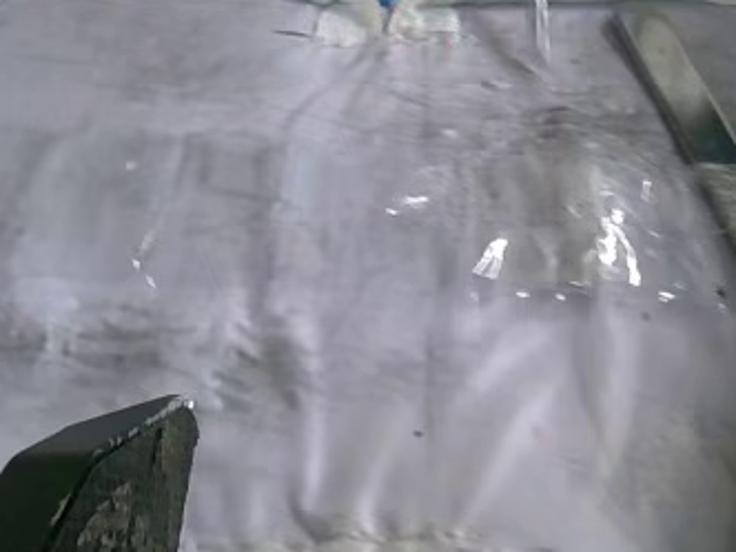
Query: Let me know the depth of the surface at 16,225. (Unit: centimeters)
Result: 14.0 centimeters.
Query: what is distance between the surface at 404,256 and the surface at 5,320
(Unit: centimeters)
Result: 5.8 centimeters.
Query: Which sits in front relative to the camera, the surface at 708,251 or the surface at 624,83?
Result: The surface at 708,251.
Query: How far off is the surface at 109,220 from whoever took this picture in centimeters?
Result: 14.0 centimeters.
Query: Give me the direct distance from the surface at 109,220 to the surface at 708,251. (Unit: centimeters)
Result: 9.2 centimeters.
